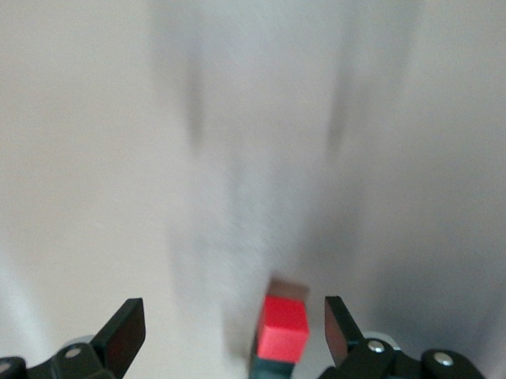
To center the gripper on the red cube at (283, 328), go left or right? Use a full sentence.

Relative to the gripper, the red cube at (283, 328) is on the right.

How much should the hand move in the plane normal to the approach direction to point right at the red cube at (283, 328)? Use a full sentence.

In gripper coordinates, pointing the fingers straight at the red cube at (283, 328) calls for a shift of 1.3 inches to the right and 2.0 inches down.

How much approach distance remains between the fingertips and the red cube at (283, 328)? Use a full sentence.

Only counting the approach direction, the red cube at (283, 328) is forward of the fingertip plane by 2.3 inches.

